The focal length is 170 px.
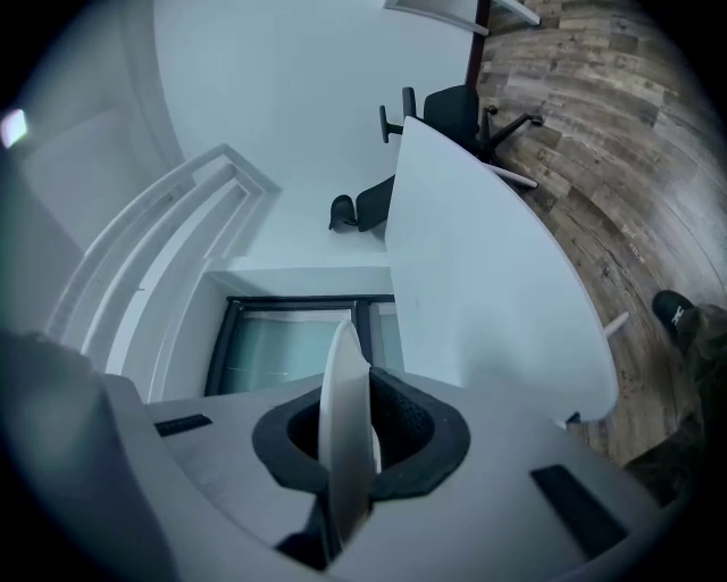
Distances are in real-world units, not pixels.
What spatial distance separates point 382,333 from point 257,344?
0.766m

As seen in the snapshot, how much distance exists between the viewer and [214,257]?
837 millimetres

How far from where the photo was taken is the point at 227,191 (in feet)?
3.751

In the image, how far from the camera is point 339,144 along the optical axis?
111.0 centimetres

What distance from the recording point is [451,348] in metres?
0.297

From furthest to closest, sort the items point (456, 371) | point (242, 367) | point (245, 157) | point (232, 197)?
point (232, 197) > point (245, 157) > point (242, 367) > point (456, 371)

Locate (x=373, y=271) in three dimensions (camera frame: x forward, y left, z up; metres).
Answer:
(0.853, -0.041, 0.085)

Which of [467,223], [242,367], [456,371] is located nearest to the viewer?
[467,223]

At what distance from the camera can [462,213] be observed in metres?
0.253

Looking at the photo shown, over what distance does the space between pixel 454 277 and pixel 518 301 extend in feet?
0.460

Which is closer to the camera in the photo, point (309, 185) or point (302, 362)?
point (302, 362)

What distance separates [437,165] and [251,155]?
1586mm

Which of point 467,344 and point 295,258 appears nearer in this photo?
point 467,344

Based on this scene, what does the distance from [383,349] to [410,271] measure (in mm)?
589

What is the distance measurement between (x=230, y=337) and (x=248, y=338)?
0.366 feet

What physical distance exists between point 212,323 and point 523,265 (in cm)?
131.3

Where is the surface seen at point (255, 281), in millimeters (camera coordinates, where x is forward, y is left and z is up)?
(871, 620, 38)

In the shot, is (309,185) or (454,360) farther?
(309,185)

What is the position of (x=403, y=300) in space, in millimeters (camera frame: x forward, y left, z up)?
(608, -140, -45)

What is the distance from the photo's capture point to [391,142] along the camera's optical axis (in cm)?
110.8

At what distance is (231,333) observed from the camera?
34.30 inches

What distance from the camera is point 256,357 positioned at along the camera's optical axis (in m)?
0.868

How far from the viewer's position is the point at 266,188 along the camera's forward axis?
1345 millimetres
